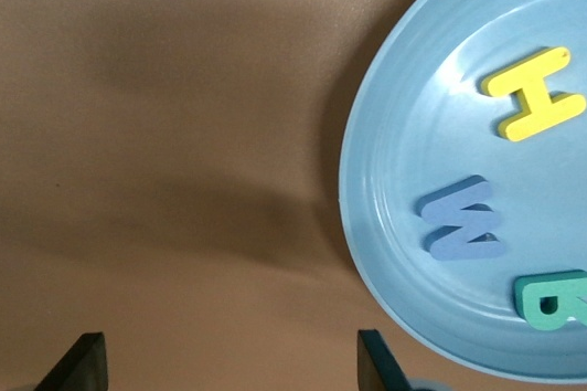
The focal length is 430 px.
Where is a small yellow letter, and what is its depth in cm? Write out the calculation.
Pixel: (543, 112)
Endpoints: (521, 61), (549, 127)
Apparent size = √((549 − 521)² + (127 − 61)²) = 72 px
True size ≈ 2.9 cm
Depth = focal length × true size ÷ apparent size = 430 × 2.9 ÷ 72 = 17.3 cm
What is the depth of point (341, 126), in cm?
19.0
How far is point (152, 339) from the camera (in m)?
0.236
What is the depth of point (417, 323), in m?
0.195
